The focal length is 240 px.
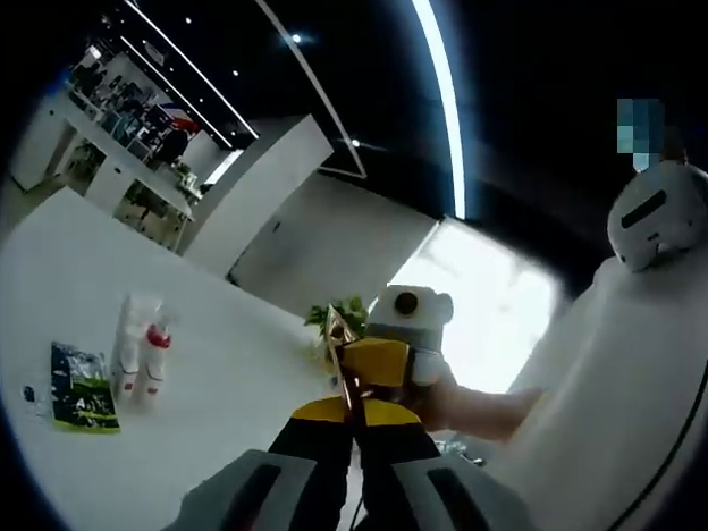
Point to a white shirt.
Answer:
(623,378)

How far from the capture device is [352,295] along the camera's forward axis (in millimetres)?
2733

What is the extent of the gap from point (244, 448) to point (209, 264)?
2723mm

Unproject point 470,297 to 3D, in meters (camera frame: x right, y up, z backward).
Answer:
(1.243, -0.327, -2.338)

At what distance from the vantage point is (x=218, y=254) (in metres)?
2.58

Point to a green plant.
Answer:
[348,313]

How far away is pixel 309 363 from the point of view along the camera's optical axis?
3.365ft

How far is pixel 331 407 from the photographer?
8.8 centimetres

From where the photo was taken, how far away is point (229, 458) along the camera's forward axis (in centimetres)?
27.8

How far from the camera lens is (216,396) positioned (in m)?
0.41

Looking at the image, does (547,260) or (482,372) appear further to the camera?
(547,260)

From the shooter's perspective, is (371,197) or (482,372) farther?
(371,197)

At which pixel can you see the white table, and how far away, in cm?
(213, 367), 50.2 cm

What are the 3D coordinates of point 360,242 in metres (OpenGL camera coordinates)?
(0.078, 0.292, -3.012)

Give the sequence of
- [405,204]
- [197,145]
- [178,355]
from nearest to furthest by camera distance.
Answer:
[178,355], [405,204], [197,145]

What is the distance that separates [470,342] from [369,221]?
1.92 m

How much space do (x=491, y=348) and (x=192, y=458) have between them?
2522 mm

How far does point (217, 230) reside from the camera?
244.0 centimetres

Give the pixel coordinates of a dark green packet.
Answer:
(81, 392)

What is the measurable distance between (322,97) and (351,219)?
1.68 meters

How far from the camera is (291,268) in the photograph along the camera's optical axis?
3145 millimetres
